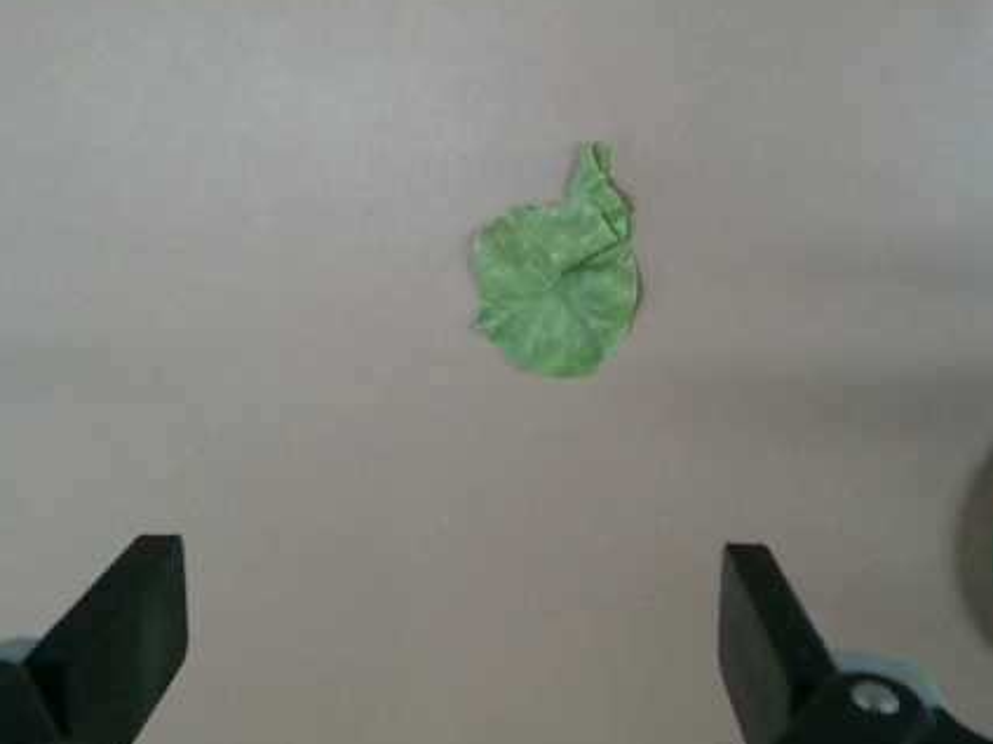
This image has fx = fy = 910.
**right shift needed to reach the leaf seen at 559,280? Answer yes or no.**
yes

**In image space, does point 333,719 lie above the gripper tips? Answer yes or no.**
no

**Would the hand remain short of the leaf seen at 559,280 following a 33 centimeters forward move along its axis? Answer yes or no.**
yes

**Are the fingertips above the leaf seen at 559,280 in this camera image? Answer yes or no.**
no

